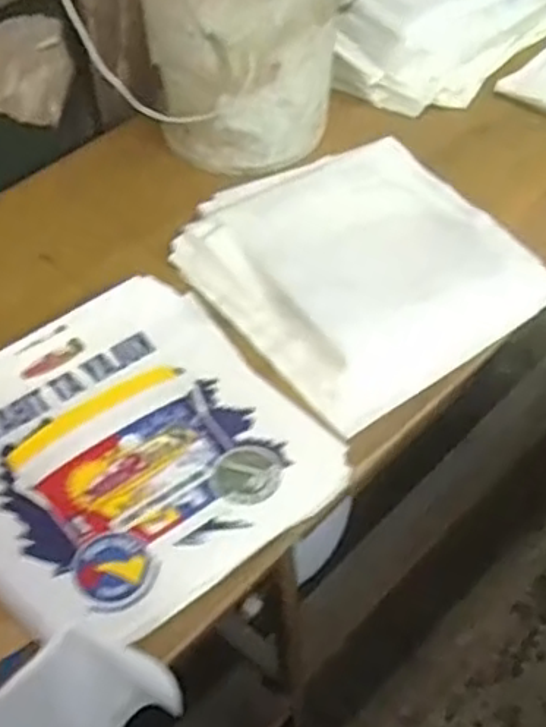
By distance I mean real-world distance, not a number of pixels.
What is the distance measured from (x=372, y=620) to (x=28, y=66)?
3.560ft

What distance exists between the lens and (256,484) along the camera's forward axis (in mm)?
863

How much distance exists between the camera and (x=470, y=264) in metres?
1.085

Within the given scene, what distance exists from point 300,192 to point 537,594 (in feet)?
3.133

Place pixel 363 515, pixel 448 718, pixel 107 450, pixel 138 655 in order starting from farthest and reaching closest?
pixel 363 515 > pixel 448 718 > pixel 107 450 > pixel 138 655

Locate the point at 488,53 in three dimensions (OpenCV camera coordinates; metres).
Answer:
(0.362, -0.521, 1.423)

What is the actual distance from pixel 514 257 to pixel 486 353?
6.43 inches

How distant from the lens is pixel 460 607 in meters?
1.611

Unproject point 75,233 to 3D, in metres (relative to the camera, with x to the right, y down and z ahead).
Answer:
(-0.286, -0.187, 1.181)

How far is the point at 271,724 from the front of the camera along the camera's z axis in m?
1.199

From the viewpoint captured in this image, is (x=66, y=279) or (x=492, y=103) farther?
(x=492, y=103)

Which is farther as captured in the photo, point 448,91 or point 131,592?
point 448,91

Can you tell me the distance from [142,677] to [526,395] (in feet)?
4.092

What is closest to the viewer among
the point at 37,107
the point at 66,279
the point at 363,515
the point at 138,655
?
the point at 138,655

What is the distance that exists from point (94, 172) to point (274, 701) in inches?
33.27

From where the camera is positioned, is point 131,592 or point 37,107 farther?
point 37,107

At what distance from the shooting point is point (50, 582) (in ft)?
2.602

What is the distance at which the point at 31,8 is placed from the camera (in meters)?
1.215

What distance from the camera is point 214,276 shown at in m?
1.090

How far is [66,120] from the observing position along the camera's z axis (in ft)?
4.430

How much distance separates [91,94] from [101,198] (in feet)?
0.779

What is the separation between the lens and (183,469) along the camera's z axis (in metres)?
0.874

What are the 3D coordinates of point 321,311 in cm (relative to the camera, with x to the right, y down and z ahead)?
(6.1, -6.6, 105.4)
